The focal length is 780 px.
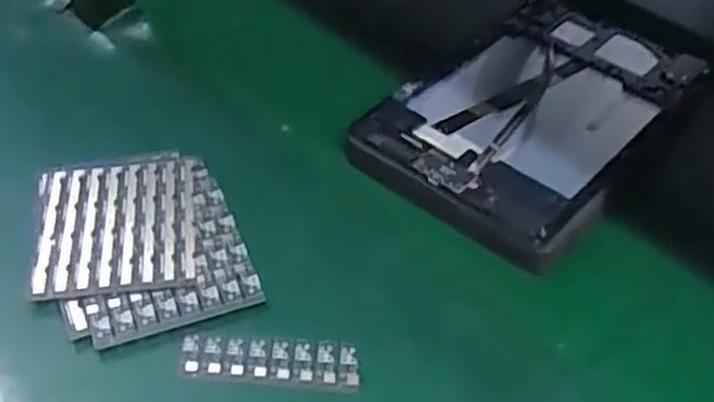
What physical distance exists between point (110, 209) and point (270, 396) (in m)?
0.163

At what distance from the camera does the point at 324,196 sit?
1.690 feet

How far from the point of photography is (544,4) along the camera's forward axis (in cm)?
64.4

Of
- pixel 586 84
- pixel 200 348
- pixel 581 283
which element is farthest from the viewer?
pixel 586 84

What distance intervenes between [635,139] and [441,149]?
13.2 cm

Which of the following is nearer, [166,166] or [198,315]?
[198,315]

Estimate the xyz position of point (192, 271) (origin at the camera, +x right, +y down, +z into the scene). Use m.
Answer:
(-0.095, 0.040, 0.447)

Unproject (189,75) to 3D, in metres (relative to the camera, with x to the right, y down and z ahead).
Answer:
(-0.136, -0.102, 0.618)

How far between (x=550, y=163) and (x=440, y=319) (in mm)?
139

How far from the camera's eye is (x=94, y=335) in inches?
16.36

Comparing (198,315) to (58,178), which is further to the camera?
(58,178)

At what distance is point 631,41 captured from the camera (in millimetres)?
611

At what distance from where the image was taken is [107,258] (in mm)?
448

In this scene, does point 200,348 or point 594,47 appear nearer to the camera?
point 200,348

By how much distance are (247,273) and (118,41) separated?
0.271 m

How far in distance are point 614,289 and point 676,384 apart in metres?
0.060

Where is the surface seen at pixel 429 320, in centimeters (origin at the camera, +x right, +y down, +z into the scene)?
(4.0, 6.6, 44.2)

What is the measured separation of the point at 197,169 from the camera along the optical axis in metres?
0.508

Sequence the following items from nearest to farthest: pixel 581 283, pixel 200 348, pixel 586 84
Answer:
pixel 200 348 → pixel 581 283 → pixel 586 84

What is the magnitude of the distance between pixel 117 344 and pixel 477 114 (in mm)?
285

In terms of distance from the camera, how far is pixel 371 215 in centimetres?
49.6

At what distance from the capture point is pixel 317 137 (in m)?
0.555

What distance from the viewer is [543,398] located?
0.410 meters
